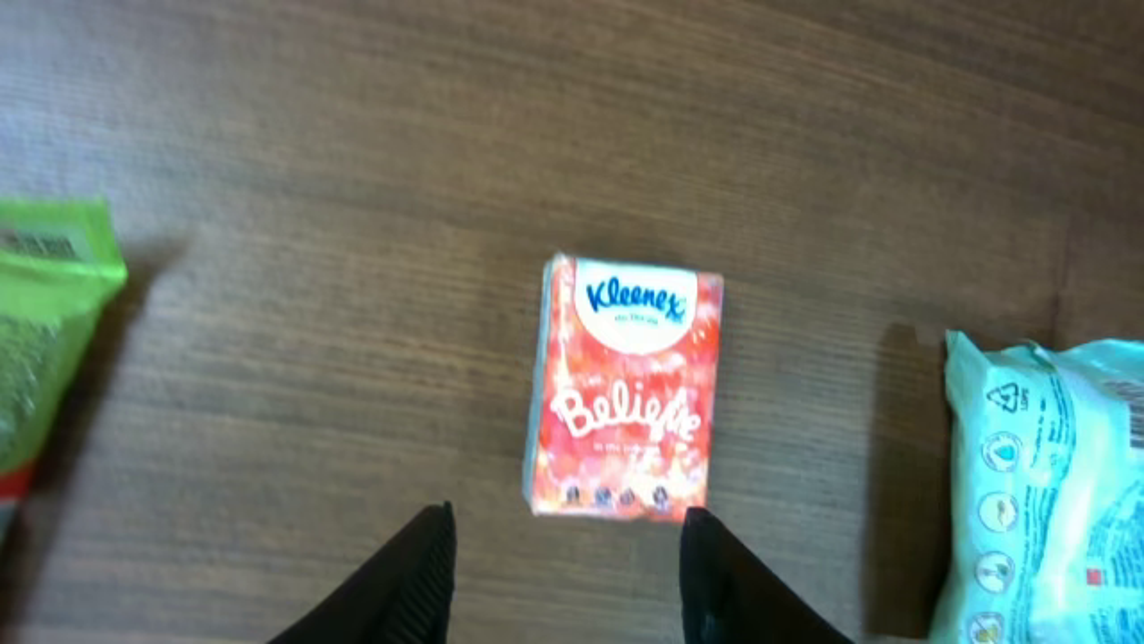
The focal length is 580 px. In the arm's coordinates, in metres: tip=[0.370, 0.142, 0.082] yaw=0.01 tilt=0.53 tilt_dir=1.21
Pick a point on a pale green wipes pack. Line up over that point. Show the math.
Pale green wipes pack: pixel (1046, 571)
Spot straight below the gripper: (507, 446)
Gap right in the picture: about 0.171 m
Gap up in the picture: about -0.040 m
Picture right, in the arm's axes = (cos(yaw), sin(yaw)) = (cos(0.01), sin(0.01)) = (1.000, 0.010)
Picture up, in the arm's axes = (-sin(yaw), cos(yaw)) = (-0.010, 1.000)
Move = gap right * picture right + gap up * picture up = 0.171 * (1.000, 0.010) + (-0.040) * (-0.010, 1.000) = (0.171, -0.038) m
New position = tip + move = (0.370, 0.142) + (0.171, -0.038) = (0.541, 0.104) m
Distance to move = sqrt(0.171^2 + (-0.038)^2) = 0.175 m
Lined up before the move (within 0.02 m)? 0.175 >= 0.02, so no
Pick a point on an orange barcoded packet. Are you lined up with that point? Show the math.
Orange barcoded packet: pixel (617, 455)
Spot straight below the gripper: (507, 446)
Gap right in the picture: about 0.026 m
Gap up in the picture: about 0.002 m
Picture right, in the arm's axes = (cos(yaw), sin(yaw)) = (cos(0.01), sin(0.01)) = (1.000, 0.010)
Picture up, in the arm's axes = (-sin(yaw), cos(yaw)) = (-0.010, 1.000)
Move = gap right * picture right + gap up * picture up = 0.026 * (1.000, 0.010) + 0.002 * (-0.010, 1.000) = (0.026, 0.002) m
New position = tip + move = (0.370, 0.142) + (0.026, 0.002) = (0.396, 0.144) m
Distance to move = sqrt(0.026^2 + 0.002^2) = 0.026 m
Lined up (within 0.02 m)? 0.026 >= 0.02, so no
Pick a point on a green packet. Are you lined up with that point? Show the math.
Green packet: pixel (61, 260)
Spot straight below the gripper: (507, 446)
Gap right in the picture: about -0.121 m
Gap up in the picture: about 0.054 m
Picture right, in the arm's axes = (cos(yaw), sin(yaw)) = (cos(0.01), sin(0.01)) = (1.000, 0.010)
Picture up, in the arm's axes = (-sin(yaw), cos(yaw)) = (-0.010, 1.000)
Move = gap right * picture right + gap up * picture up = -0.121 * (1.000, 0.010) + 0.054 * (-0.010, 1.000) = (-0.122, 0.053) m
New position = tip + move = (0.370, 0.142) + (-0.122, 0.053) = (0.248, 0.195) m
Distance to move = sqrt((-0.122)^2 + 0.053^2) = 0.133 m
Lined up (within 0.02 m)? 0.133 >= 0.02, so no
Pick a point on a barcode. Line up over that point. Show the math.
Barcode: pixel (1130, 390)
Spot straight below the gripper: (507, 446)
Gap right in the picture: about 0.209 m
Gap up in the picture: about 0.018 m
Picture right, in the arm's axes = (cos(yaw), sin(yaw)) = (cos(0.01), sin(0.01)) = (1.000, 0.010)
Picture up, in the arm's axes = (-sin(yaw), cos(yaw)) = (-0.010, 1.000)
Move = gap right * picture right + gap up * picture up = 0.209 * (1.000, 0.010) + 0.018 * (-0.010, 1.000) = (0.209, 0.020) m
New position = tip + move = (0.370, 0.142) + (0.209, 0.020) = (0.579, 0.162) m
Distance to move = sqrt(0.209^2 + 0.020^2) = 0.210 m
Lined up before the move (within 0.02 m)? 0.210 >= 0.02, so no
